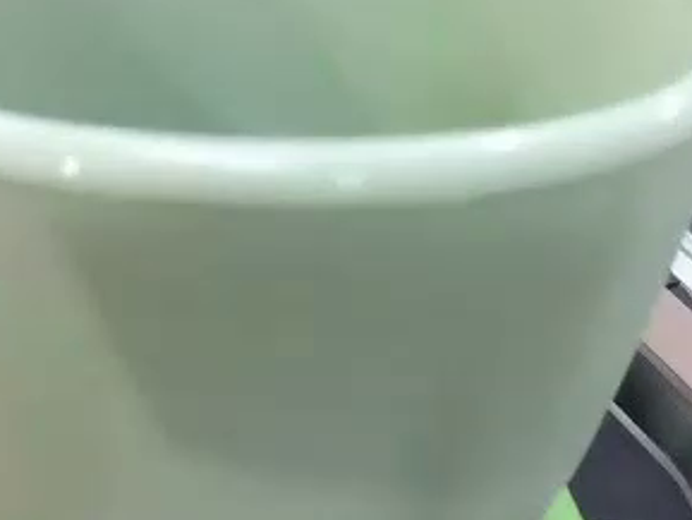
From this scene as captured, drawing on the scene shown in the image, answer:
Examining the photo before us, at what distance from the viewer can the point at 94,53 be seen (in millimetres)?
107

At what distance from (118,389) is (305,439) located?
0.013 meters

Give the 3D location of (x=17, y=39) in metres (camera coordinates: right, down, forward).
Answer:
(-0.039, -0.026, 0.097)

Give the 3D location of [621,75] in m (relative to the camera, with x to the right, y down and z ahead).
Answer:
(0.029, -0.019, 0.086)

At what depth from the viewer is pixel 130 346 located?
51 millimetres

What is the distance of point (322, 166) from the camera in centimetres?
4.6

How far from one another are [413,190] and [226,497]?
0.028 metres

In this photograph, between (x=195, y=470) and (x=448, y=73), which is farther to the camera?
(x=448, y=73)

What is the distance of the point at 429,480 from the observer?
0.065 metres

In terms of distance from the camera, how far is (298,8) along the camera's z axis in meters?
0.113

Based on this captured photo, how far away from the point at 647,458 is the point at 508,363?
18.8 cm

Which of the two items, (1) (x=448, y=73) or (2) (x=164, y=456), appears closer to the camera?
(2) (x=164, y=456)

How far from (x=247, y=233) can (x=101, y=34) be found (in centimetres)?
7.0

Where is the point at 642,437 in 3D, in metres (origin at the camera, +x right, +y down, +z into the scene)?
(0.083, 0.050, 0.232)

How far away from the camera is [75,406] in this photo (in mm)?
55

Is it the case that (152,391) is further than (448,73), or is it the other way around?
(448,73)

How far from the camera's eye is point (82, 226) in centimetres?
4.6

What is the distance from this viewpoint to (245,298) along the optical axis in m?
0.049

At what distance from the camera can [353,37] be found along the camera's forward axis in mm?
114
